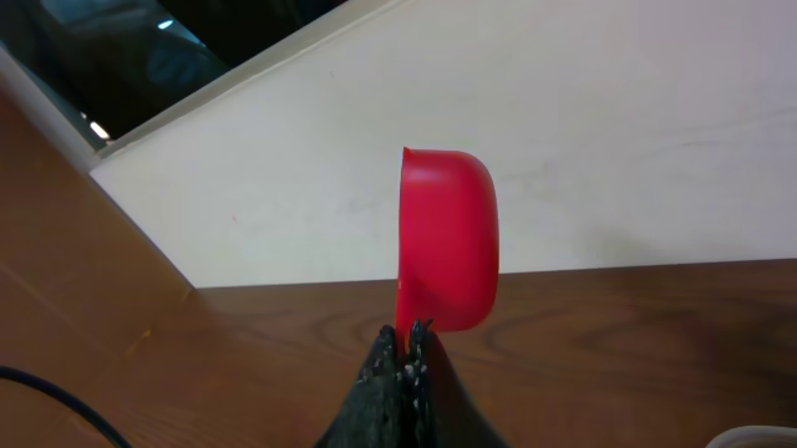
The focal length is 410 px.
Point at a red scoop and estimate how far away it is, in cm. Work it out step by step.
Position in the image: (446, 207)
Edge pixels: (446, 331), (451, 152)
Apparent span = √((451 - 446)² + (331 - 152)²) = 179 px
Real span ≈ 4.7 cm
Distance from the camera = focal length · real span / apparent span = 410 · 4.7 / 179 = 10.8 cm
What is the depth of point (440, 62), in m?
0.414
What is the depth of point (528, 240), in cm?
50.3
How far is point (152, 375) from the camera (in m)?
0.755
